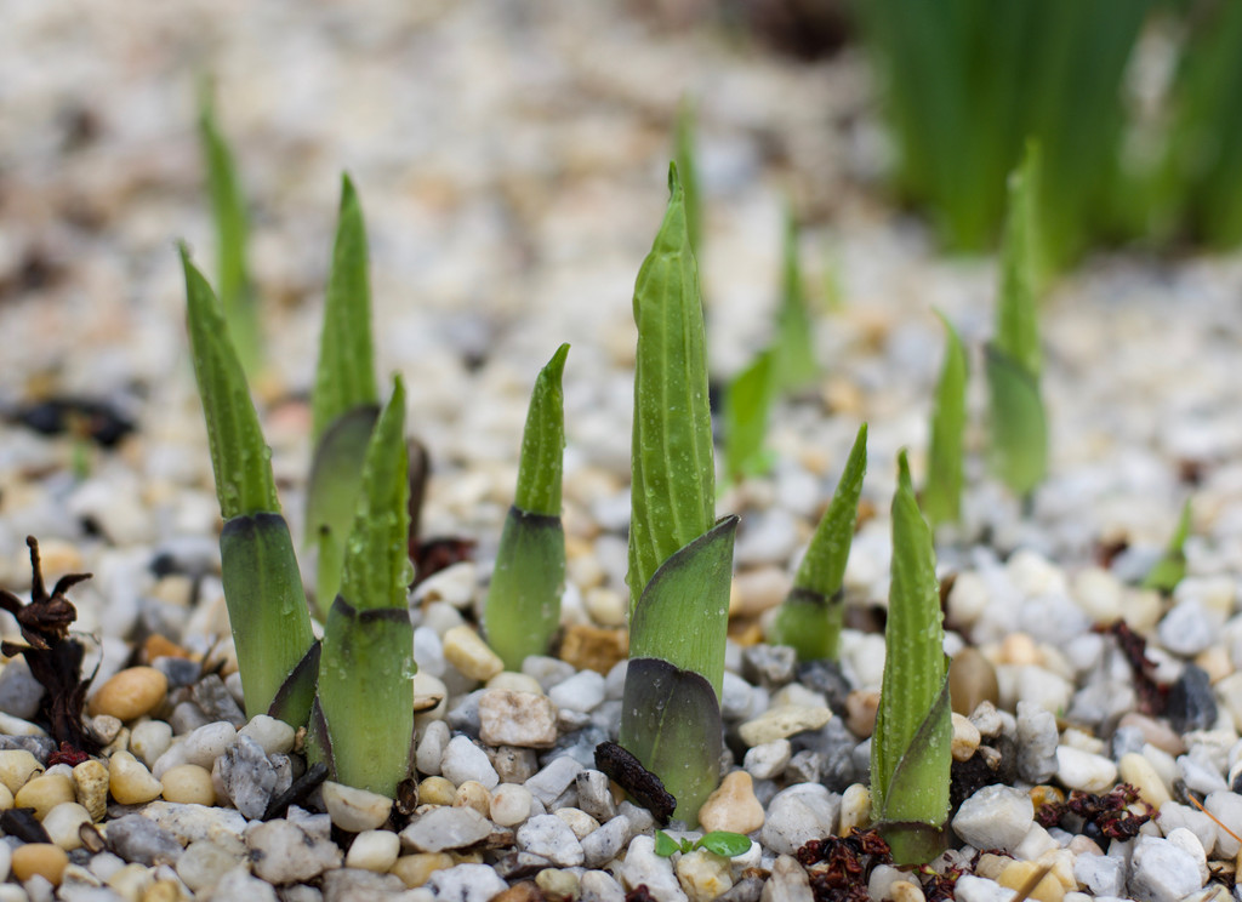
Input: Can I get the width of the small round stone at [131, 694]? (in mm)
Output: 8 mm
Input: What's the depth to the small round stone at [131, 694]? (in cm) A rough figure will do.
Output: 29 cm
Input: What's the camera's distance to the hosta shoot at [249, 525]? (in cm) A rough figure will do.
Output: 27 cm
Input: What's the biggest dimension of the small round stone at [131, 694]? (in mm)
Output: 14 mm
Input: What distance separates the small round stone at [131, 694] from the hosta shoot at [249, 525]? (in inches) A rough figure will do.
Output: 2 in
